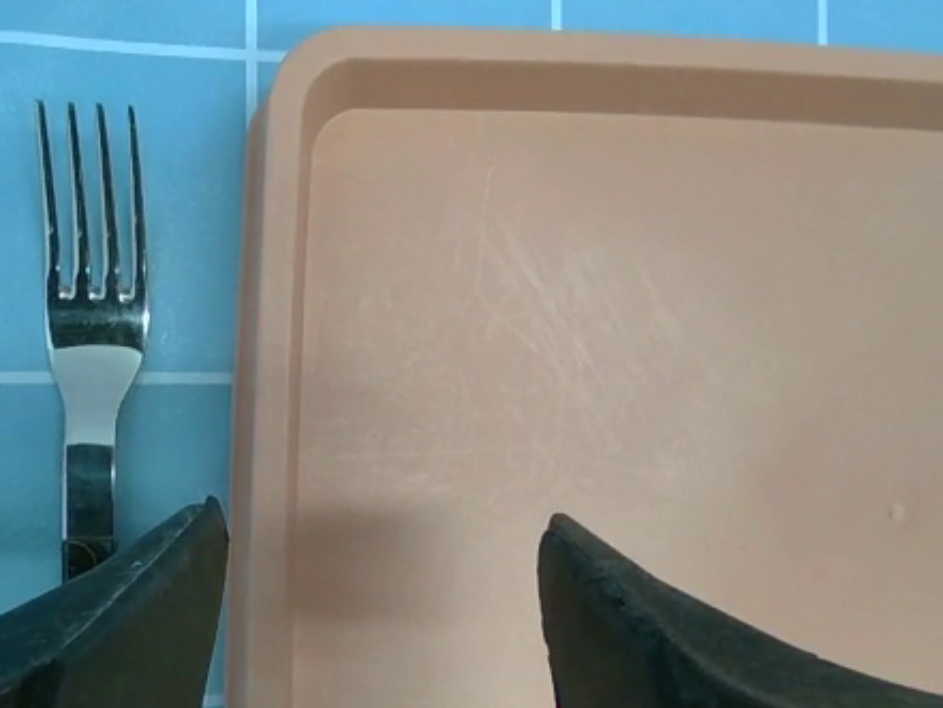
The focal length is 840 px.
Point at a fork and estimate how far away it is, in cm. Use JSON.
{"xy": [95, 313], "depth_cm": 20.3}
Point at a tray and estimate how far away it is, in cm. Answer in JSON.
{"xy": [732, 306], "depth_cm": 21.8}
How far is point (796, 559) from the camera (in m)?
0.221
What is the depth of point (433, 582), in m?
0.205
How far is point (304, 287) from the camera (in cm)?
19.6
